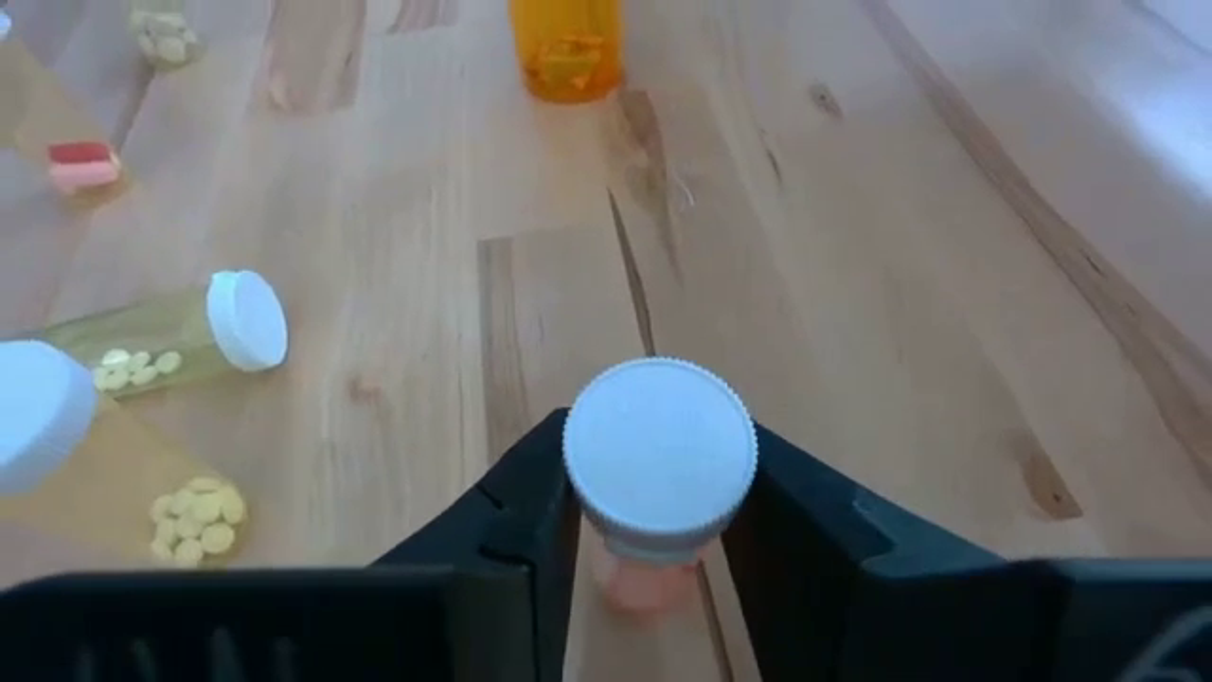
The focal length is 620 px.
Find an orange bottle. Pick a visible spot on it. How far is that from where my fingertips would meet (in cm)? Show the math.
Where the fingertips would meet: at (661, 439), depth ≈ 10.9 cm
Orange bottle: at (565, 29), depth ≈ 20.2 cm
Forward = object depth − fingertip depth = 20.2 − 10.9 = 9.3 cm
Right of the fingertips ≈ -2.3 cm
Down from the fingertips ≈ -11.9 cm
Distance = √(forward² + right² + down²) = √(9.3² + (-2.3)² + (-11.9)²) = 15.3 cm
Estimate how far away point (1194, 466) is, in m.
0.139
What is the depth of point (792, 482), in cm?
7.5
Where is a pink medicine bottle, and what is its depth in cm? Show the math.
Location: (658, 427)
Opposite edges: (584, 506), (755, 457)
Span in the image = √((755 − 584)² + (506 − 457)²) = 178 px
Real span ≈ 2.3 cm
Depth = focal length × real span / span in the image = 620 × 2.3 / 178 = 8.0 cm
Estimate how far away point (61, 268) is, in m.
0.190
